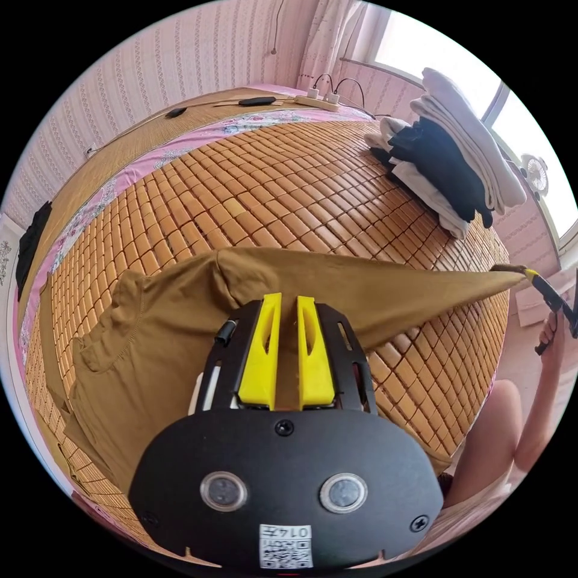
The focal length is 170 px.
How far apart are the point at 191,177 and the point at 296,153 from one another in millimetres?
253

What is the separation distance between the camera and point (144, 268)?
20.9 cm

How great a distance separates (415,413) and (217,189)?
515 millimetres

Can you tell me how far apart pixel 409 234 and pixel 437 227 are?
0.141 m

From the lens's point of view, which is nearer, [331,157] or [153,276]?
[153,276]

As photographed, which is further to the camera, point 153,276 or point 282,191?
point 282,191

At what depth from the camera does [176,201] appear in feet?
0.837

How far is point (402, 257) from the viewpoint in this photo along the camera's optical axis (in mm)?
267

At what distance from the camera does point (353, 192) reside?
304mm

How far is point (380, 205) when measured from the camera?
0.304 metres

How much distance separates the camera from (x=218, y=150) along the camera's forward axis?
0.315 meters

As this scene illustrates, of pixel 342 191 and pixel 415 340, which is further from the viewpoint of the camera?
pixel 342 191

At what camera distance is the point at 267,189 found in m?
0.282

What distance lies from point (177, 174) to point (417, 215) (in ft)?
1.908

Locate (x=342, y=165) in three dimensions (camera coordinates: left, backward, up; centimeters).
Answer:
(-12.6, -33.5, 31.7)

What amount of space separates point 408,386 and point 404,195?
434mm

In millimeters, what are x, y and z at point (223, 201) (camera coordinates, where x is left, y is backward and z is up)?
(122, -263, 166)

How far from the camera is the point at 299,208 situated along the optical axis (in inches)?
10.70

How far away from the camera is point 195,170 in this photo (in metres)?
0.288

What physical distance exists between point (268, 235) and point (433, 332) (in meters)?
0.319

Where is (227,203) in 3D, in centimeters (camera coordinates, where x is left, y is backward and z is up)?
(11.2, -26.1, 16.1)
